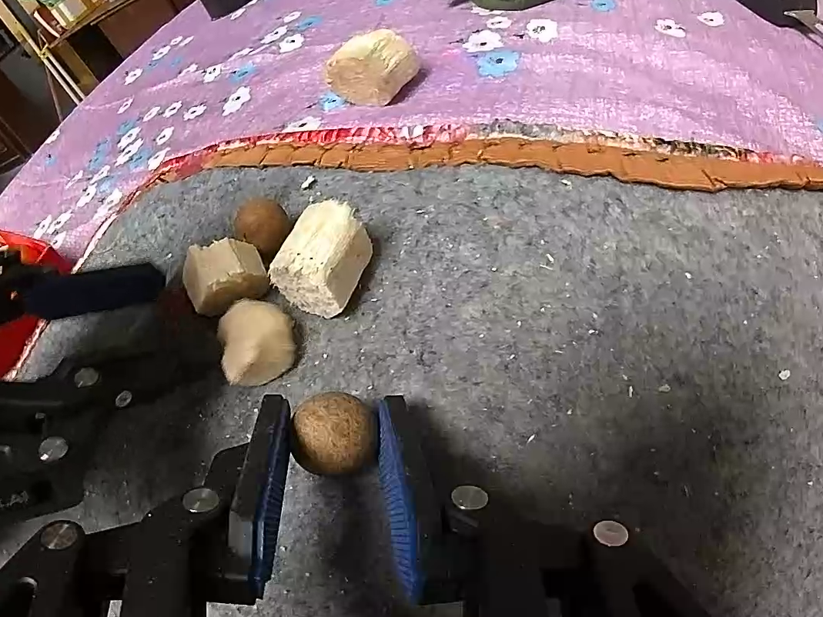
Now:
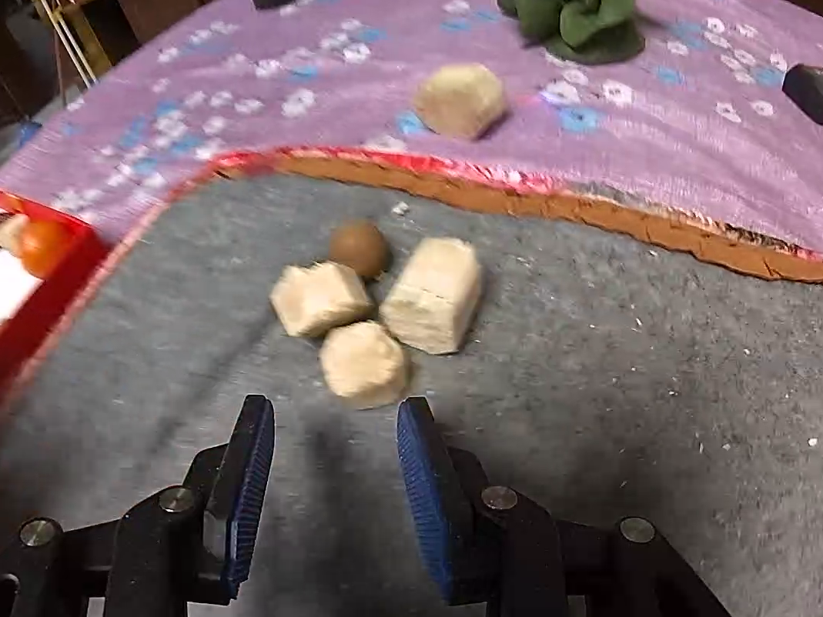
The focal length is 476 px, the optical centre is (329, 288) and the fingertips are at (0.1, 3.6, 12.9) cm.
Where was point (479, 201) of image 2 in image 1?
[382, 162]
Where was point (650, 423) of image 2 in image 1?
[564, 368]
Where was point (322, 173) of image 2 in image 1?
[241, 162]
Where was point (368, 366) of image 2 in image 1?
[259, 334]
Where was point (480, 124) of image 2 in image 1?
[389, 86]
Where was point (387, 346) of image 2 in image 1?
[280, 314]
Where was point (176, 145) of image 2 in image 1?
[133, 160]
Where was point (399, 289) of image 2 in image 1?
[281, 257]
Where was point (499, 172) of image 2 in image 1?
[403, 130]
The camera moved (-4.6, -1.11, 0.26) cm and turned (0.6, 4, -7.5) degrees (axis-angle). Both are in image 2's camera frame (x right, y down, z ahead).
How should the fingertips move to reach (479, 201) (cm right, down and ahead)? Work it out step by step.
Match in image 1: (382, 162)
Lens distortion: small
Without the rotation = (382, 162) rotated by (-0.6, -4, 7.5) degrees = (364, 174)
Parallax in x = 364 - 479 = -115 px
Pixels from centre = 364 - 329 = 35 px
Depth = (focal length * move right - pixels from centre * move ahead) / parallax = (476 * (-4.6) - 35 * 0.26) / (-115) = (-2189.6 - 9.1) / (-115) = -2198.7 / (-115) = 19.1 cm
Right of the camera ≈ 6.3 cm
Down from the camera ≈ -3.7 cm
From the fingertips = (right, down, depth) - fingertips = (6.3, -3.7, 19.1) - (0.1, 3.6, 12.9) = (6.2, -7.3, 6.2) cm
Between the fingers? no
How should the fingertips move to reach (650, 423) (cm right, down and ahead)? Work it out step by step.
Match in image 1: (564, 368)
Lens distortion: too large to triangulate
Depth by eye ≈ 11.6 cm
Right of the camera ≈ 9.7 cm
Down from the camera ≈ 4.1 cm
From the fingertips = (right, down, depth) - fingertips = (9.7, 4.1, 11.6) - (0.1, 3.6, 12.9) = (9.6, 0.5, -1.3) cm
Between the fingers? no
